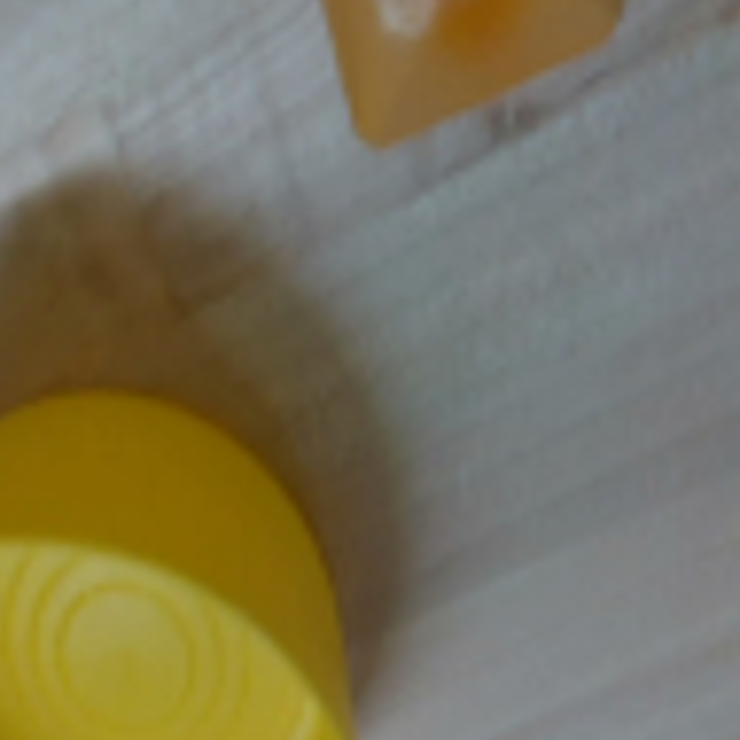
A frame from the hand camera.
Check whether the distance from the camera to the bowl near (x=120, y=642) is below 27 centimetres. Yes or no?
yes
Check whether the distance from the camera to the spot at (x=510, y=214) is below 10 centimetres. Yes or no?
no
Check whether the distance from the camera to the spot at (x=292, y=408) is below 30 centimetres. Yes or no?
yes
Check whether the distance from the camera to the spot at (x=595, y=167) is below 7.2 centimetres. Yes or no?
no
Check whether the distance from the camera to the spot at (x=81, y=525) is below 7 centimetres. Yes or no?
no
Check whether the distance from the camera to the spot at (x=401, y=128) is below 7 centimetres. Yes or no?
no
